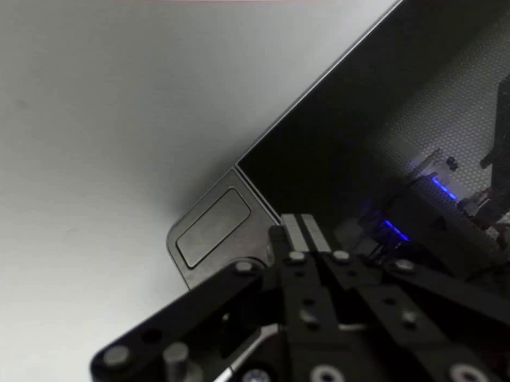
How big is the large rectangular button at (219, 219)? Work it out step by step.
Actual size ≈ 5.9 cm
Opposite edges: (182, 255), (242, 199)
Size in pixels = √((242 - 182)² + (255 - 199)²) = 82 px
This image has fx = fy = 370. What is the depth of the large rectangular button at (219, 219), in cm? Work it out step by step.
Distance = focal length × actual size / size in pixels = 370 × 5.9 / 82 = 26.6 cm
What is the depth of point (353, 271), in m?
0.119
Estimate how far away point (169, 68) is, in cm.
19.7
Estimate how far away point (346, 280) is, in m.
0.113
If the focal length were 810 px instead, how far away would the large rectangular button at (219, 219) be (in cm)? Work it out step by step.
Distance = focal length × actual size / size in pixels = 810 × 5.9 / 82 = 58.3 cm
